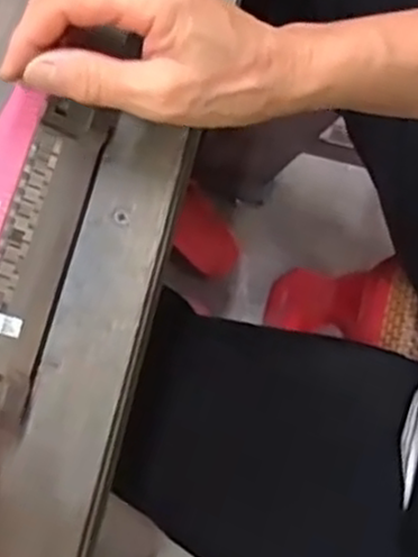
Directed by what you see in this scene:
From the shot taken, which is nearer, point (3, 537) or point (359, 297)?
point (3, 537)

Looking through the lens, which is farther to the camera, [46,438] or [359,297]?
[359,297]

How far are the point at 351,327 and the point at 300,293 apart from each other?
0.249 meters

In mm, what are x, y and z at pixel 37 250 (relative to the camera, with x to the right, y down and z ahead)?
(-76, -12, 343)

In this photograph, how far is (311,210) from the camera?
1.078 metres

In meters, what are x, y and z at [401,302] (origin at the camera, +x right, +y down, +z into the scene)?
(0.146, 0.016, 0.624)

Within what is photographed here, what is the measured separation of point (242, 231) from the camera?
1.077 metres

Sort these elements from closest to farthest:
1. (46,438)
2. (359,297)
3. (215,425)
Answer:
(46,438) → (215,425) → (359,297)

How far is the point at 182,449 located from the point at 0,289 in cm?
30.1

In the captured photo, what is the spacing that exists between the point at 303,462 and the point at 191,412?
0.287 feet

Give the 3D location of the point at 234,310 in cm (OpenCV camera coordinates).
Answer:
(3.2, 4.0, 106.3)

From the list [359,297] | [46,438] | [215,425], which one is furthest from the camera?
[359,297]

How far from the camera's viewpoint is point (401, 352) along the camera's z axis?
614mm

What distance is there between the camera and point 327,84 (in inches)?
13.36

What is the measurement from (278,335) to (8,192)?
31.5cm

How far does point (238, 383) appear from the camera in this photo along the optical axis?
61.6 cm

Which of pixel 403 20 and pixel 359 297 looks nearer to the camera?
pixel 403 20

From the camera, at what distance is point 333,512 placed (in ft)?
1.932

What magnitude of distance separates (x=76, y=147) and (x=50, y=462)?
140 millimetres

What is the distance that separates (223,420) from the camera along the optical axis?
61.0cm

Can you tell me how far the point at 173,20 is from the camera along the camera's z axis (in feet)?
1.007

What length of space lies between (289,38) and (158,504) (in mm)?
371

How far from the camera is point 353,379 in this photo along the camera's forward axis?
60.9cm
